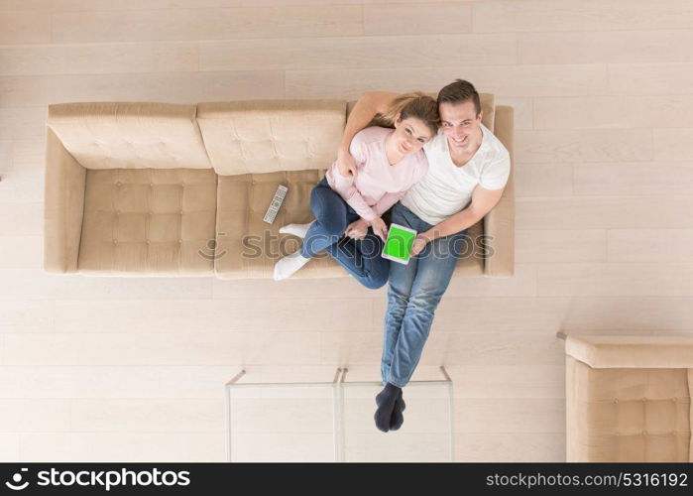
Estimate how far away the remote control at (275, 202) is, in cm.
221.7
